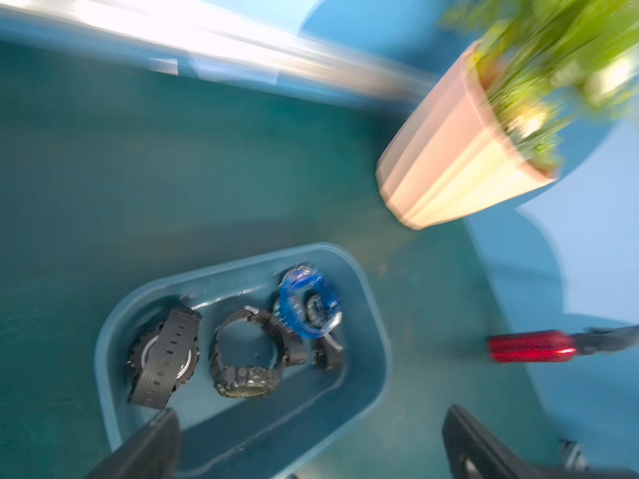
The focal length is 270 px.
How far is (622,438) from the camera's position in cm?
46.3

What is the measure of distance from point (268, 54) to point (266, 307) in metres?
0.286

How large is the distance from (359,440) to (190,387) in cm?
20.0

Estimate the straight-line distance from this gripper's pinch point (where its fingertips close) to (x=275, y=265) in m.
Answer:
0.185

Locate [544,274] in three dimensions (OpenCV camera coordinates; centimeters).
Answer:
(42.9, 6.4, 52.2)

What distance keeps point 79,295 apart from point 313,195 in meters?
0.272

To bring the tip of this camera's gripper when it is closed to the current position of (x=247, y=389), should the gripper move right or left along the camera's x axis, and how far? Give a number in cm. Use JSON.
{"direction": "left", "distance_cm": 5.7}

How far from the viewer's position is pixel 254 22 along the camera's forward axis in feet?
1.059

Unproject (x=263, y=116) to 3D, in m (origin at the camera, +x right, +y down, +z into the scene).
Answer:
(-0.080, -0.160, 0.378)

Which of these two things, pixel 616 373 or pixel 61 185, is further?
pixel 616 373

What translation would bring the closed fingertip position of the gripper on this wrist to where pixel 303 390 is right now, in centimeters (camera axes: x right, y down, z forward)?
(-1.5, 10.0, 19.3)

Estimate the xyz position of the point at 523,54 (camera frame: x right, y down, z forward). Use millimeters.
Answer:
(249, -212, 345)

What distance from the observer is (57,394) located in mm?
191

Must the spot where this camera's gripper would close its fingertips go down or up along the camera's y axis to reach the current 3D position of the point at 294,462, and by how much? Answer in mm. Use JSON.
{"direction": "down", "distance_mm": 113}

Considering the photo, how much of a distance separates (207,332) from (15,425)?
136mm

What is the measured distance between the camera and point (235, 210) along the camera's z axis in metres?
0.312

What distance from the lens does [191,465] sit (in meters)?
0.215

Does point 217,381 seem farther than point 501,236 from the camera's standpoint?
No

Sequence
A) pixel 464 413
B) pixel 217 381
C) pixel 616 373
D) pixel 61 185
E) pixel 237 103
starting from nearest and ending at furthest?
1. pixel 464 413
2. pixel 217 381
3. pixel 61 185
4. pixel 237 103
5. pixel 616 373

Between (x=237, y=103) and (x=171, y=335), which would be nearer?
(x=171, y=335)

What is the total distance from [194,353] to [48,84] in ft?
0.912

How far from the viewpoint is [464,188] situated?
373mm

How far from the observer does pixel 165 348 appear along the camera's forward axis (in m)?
0.179

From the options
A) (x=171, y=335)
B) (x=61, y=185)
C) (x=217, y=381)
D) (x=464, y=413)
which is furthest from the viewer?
(x=61, y=185)

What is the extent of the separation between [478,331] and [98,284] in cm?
55.8

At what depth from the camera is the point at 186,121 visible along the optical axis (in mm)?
315

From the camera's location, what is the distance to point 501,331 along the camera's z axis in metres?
0.524
